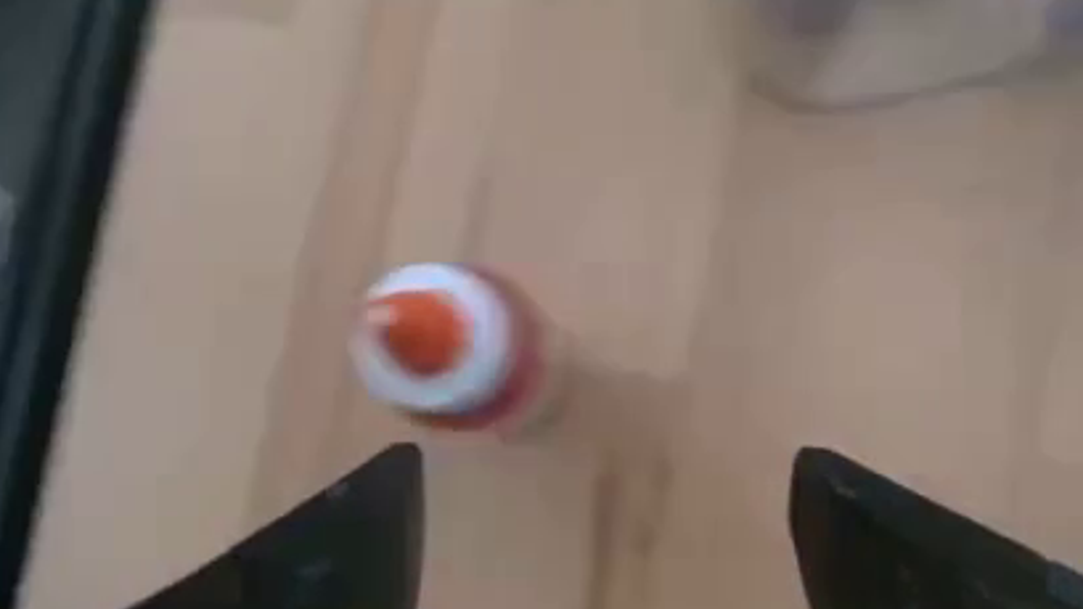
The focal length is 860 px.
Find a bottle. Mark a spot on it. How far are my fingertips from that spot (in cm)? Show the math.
Where the fingertips would meet: pixel (618, 501), depth ≈ 10.9 cm
Bottle: pixel (451, 342), depth ≈ 15.5 cm
Forward = object depth - fingertip depth = 15.5 - 10.9 = 4.6 cm
Right of the fingertips ≈ -2.6 cm
Down from the fingertips ≈ -2.1 cm
Total distance = √(forward² + right² + down²) = √(4.6² + (-2.6)² + (-2.1)²) = 5.7 cm
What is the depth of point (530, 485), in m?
0.240
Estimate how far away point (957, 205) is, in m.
0.231
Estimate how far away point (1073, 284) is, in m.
0.225
